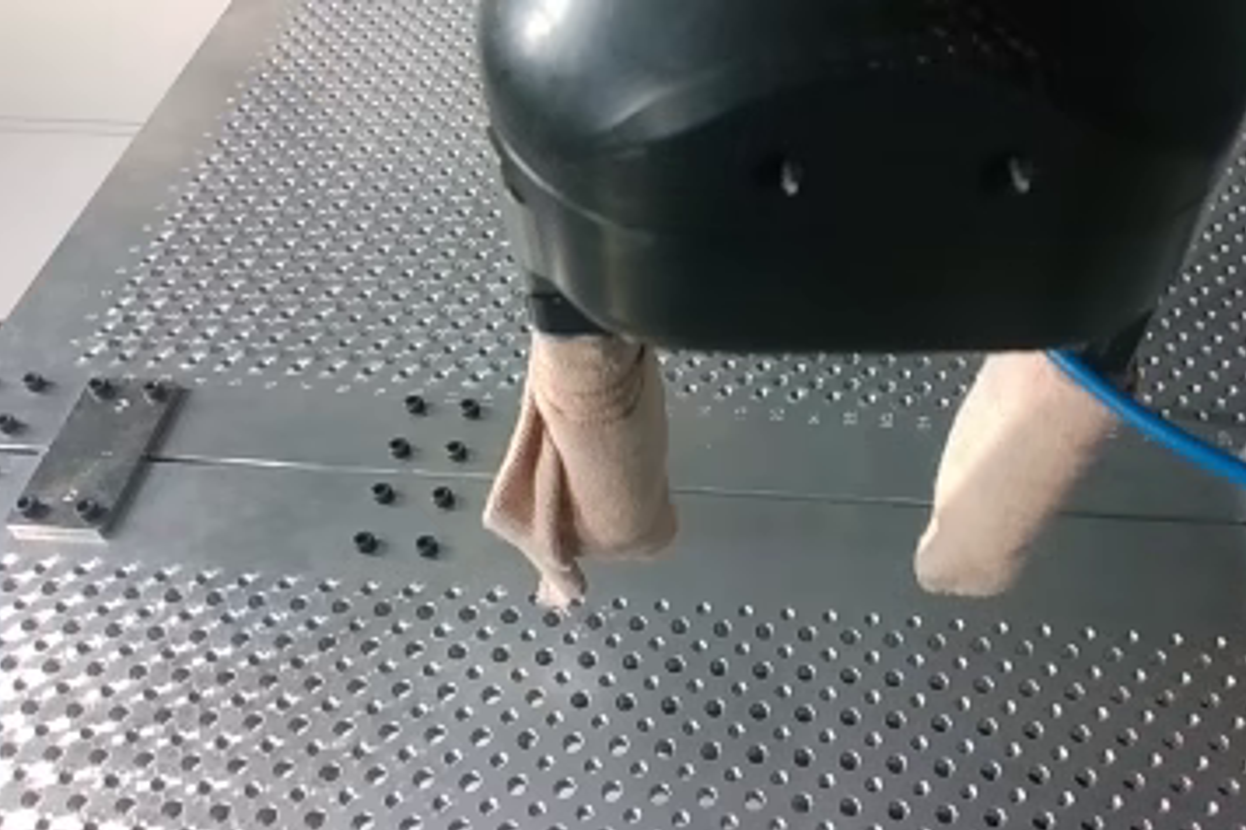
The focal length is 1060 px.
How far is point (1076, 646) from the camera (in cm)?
49.3
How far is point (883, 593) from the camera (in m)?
0.51
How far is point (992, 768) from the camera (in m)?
0.46
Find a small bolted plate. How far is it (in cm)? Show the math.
Pixel: (71, 499)
Endpoints: (50, 536), (142, 383)
Span in the image = √((142 − 50)² + (536 − 383)²) = 179 px
True span ≈ 9.7 cm
Distance = focal length × true span / span in the image = 1060 × 9.7 / 179 = 57.4 cm
